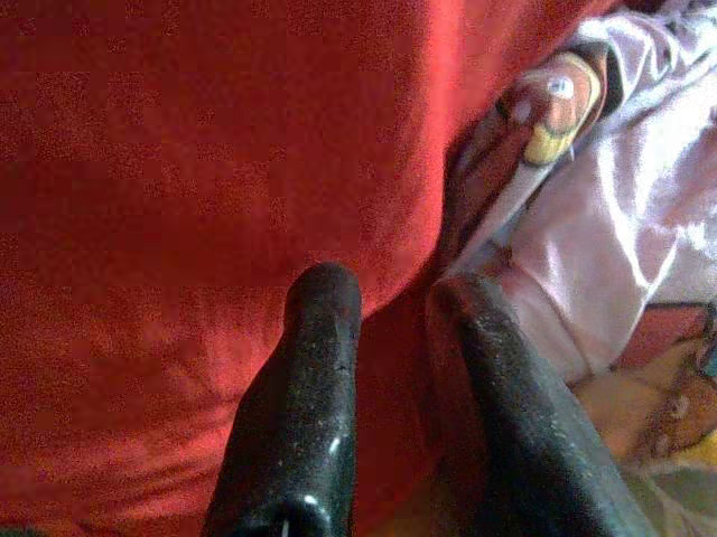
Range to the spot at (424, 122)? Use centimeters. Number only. 9.6
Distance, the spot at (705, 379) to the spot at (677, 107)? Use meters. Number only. 0.142
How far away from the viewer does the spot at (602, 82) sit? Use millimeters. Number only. 207
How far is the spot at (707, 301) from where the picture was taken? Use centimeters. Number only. 21.2
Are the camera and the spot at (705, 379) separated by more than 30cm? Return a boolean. False
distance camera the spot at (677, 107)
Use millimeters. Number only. 237
